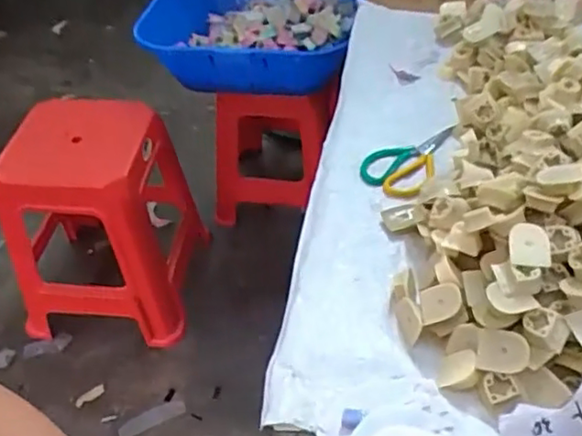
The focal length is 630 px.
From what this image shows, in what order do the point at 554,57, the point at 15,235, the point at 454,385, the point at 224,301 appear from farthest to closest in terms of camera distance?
the point at 224,301
the point at 15,235
the point at 554,57
the point at 454,385

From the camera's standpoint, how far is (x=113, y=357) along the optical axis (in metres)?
1.470

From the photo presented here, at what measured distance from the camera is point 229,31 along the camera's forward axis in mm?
1611

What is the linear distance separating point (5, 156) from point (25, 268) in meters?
0.312

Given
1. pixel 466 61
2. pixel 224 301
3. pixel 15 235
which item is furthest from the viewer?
pixel 224 301

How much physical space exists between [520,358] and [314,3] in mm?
1112

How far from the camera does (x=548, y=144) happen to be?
791 mm

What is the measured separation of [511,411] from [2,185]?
1066mm

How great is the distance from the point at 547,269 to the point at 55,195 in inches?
37.86

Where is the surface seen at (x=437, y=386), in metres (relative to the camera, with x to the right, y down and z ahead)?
(0.153, 0.177, 0.659)

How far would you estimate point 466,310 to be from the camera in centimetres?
69.3

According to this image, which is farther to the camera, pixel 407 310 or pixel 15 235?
pixel 15 235

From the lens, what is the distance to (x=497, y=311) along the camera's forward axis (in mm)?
652

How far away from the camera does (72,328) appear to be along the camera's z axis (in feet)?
4.841

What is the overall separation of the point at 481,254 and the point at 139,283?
3.044 ft

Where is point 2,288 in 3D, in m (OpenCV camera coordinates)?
(-0.777, 0.191, 1.682)

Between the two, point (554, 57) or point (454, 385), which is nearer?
point (454, 385)

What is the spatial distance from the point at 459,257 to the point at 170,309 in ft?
3.003

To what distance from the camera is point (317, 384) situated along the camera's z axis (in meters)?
0.678

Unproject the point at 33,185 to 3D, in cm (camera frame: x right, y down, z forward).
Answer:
(-51.6, -6.5, 125.2)

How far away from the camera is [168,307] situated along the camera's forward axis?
149.6 centimetres

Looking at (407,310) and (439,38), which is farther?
(439,38)

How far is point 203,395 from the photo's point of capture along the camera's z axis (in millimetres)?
1434
